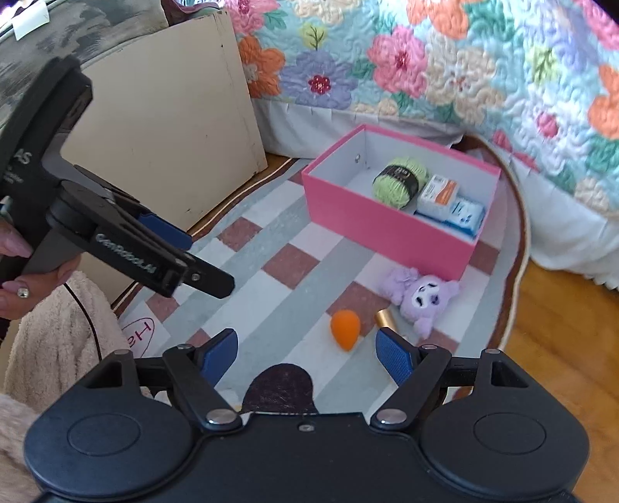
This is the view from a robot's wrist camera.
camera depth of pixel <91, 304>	299 mm
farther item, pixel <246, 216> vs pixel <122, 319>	Pixel <246, 216>
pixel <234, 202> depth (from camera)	573 mm
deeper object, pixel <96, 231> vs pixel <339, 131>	Pixel <339, 131>
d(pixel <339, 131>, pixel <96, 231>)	559 mm
